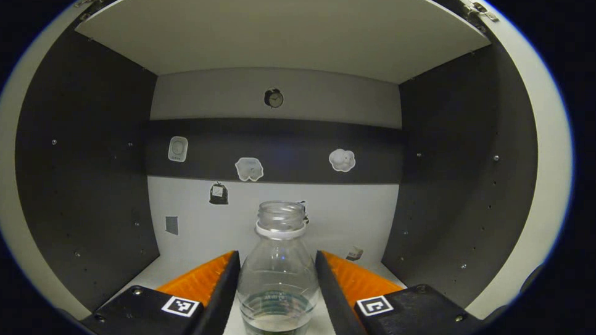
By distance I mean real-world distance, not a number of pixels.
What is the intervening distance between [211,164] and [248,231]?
14.3cm

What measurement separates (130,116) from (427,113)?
1.580 ft

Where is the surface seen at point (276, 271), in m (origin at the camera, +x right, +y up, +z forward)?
(-0.013, -0.077, 0.111)

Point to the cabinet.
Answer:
(87, 147)

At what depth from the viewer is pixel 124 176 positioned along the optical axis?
0.222m

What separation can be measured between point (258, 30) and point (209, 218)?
0.336 meters

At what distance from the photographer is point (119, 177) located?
0.208 metres

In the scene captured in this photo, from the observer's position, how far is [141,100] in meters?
0.243

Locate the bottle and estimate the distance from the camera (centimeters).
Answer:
[277, 279], 10.9 centimeters

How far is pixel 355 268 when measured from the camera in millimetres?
117

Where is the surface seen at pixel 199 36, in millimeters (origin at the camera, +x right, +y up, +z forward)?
(-123, 197, 179)

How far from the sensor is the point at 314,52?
244 mm

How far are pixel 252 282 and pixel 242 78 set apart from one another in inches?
12.54

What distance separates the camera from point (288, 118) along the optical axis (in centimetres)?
30.1

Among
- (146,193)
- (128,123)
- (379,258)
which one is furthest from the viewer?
(379,258)

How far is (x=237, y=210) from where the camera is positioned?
1.008 ft

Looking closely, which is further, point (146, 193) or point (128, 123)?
point (146, 193)

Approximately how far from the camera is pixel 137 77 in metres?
0.214

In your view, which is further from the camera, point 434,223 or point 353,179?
point 353,179
